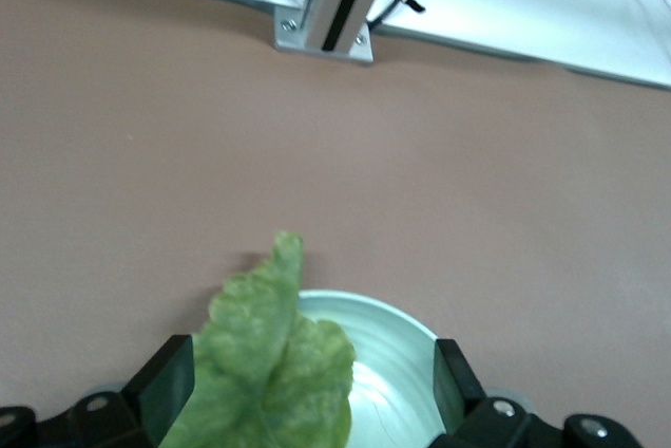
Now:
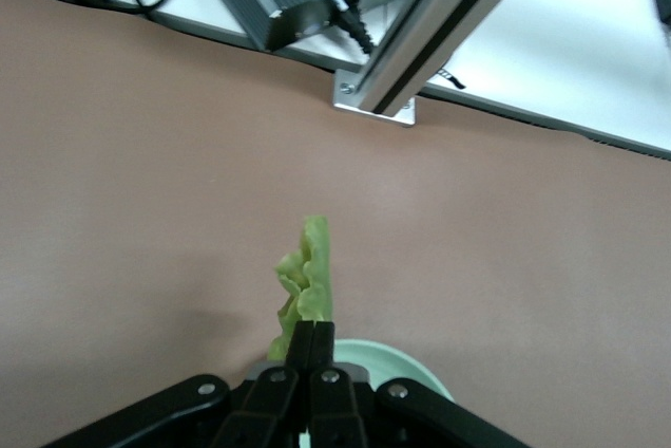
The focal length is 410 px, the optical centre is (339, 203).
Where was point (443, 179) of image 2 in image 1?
[416, 118]
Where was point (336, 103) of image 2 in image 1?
[278, 43]
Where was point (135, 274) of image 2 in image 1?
[29, 254]
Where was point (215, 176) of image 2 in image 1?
[135, 131]
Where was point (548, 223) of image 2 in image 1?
[542, 158]
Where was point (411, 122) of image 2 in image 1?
[370, 59]
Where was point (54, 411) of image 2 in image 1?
out of view
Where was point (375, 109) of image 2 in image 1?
[323, 45]
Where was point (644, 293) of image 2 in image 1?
[661, 224]
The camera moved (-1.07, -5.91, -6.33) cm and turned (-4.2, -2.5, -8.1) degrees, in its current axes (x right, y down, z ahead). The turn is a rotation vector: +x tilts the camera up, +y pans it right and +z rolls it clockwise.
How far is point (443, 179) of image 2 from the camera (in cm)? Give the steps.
In image 1: (416, 118)
Lens distortion: small
Without the rotation = (416, 118) rotated by (4.2, 2.5, 8.1) degrees = (450, 99)
Parallax in y = 99 - 179 = -80 px
Pixels from centre = 99 - 203 = -104 px
Depth = (focal length * move down - pixels from centre * move ahead) / parallax = (410 * (-5.91) - (-104) * (-6.33)) / (-80) = (-2423.1 - 658.32) / (-80) = -3081.42 / (-80) = 38.5 cm
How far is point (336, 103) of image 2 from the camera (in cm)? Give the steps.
In image 1: (278, 43)
Lens distortion: small
Without the rotation = (278, 43) rotated by (4.2, 2.5, 8.1) degrees = (320, 2)
Parallax in y = 2 - 103 = -101 px
Pixels from centre = 2 - 203 = -201 px
Depth = (focal length * move down - pixels from centre * move ahead) / parallax = (410 * (-5.91) - (-201) * (-6.33)) / (-101) = (-2423.1 - 1272.33) / (-101) = -3695.43 / (-101) = 36.6 cm
